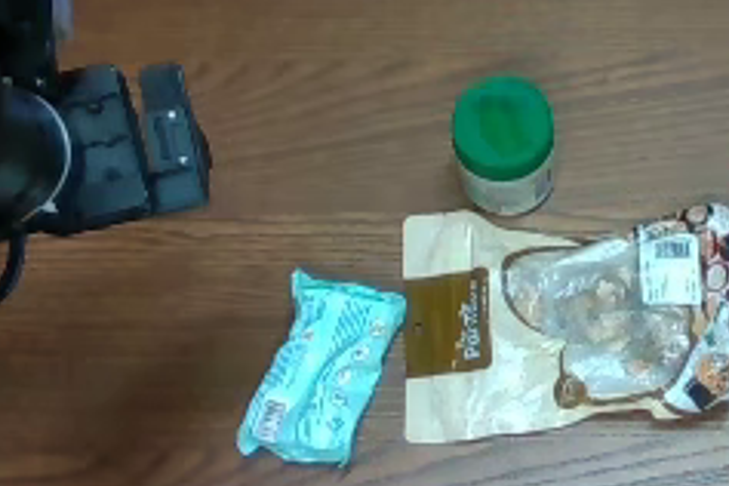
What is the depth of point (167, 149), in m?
0.630
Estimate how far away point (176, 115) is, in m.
0.631
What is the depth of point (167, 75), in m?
0.639
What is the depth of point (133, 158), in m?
0.609
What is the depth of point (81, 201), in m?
0.608
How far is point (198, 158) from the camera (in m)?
0.631
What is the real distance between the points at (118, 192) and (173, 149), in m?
0.035
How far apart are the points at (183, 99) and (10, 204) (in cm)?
10.7
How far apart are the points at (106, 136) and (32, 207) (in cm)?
4.9
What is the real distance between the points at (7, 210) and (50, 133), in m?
0.035
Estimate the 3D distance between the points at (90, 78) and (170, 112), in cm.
3.8
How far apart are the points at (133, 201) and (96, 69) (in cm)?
6.0
